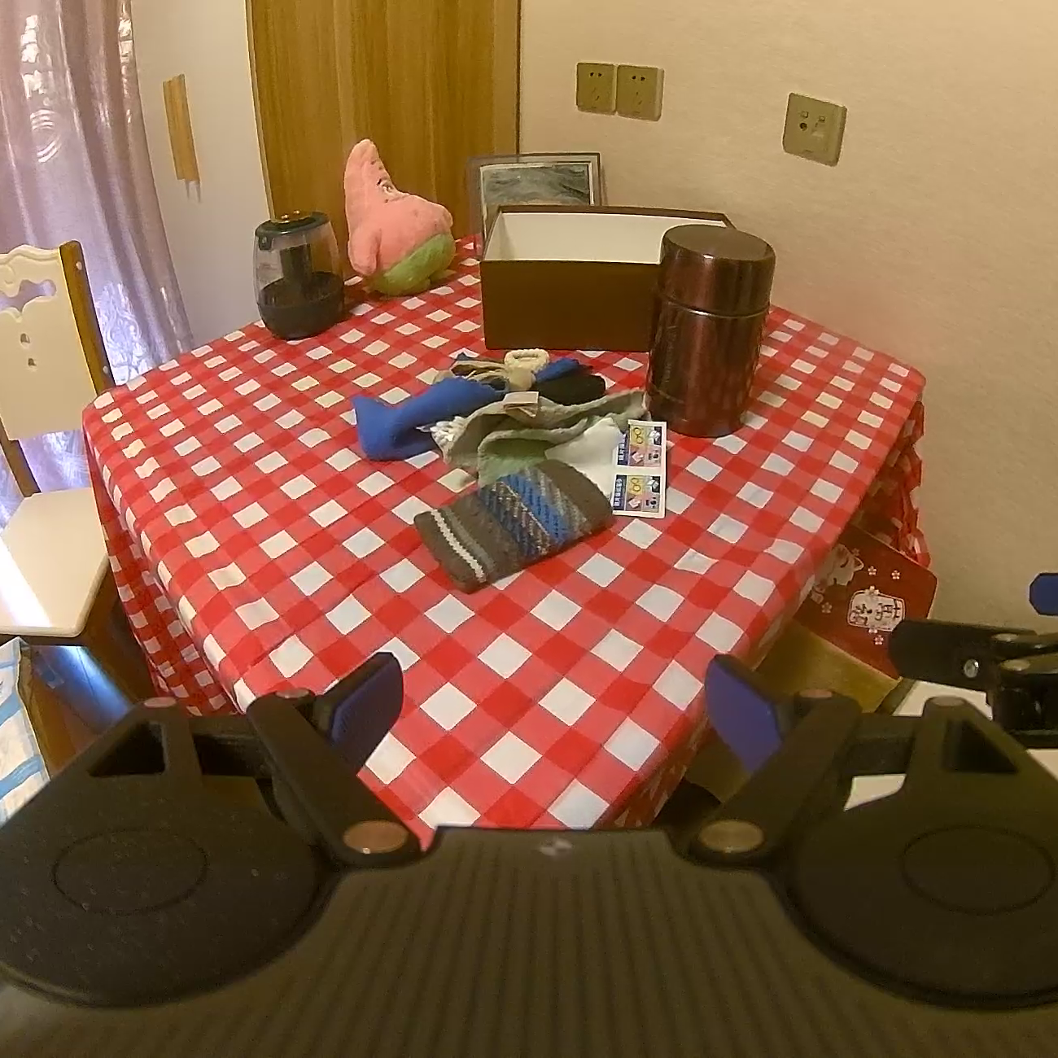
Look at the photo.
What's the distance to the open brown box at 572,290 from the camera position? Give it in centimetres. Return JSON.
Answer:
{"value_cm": 66.6}
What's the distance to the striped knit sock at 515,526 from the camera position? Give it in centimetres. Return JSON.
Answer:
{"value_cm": 47.5}
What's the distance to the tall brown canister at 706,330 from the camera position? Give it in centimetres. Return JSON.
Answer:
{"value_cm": 52.2}
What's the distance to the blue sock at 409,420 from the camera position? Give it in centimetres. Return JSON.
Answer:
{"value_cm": 55.2}
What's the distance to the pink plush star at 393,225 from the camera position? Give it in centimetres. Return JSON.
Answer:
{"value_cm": 76.4}
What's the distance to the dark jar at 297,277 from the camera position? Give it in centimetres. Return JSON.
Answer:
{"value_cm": 71.3}
